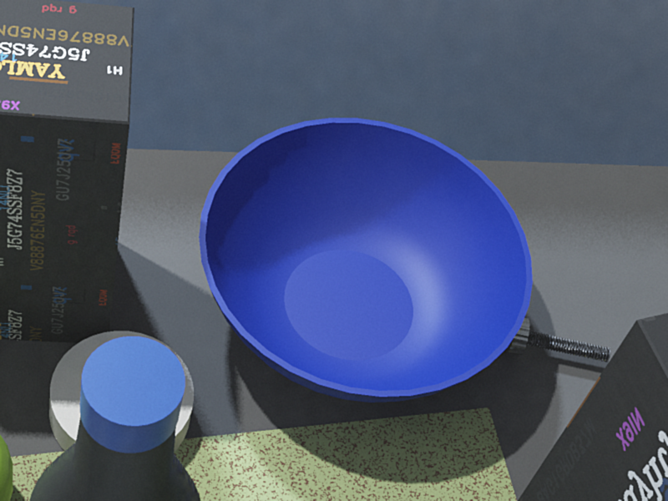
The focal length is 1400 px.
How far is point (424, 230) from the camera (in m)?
0.738
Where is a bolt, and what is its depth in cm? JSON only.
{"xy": [555, 344], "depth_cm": 71.6}
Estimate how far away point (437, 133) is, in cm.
106.1
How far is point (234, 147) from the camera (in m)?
1.050
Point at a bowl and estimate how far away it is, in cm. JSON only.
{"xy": [365, 259], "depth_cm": 73.5}
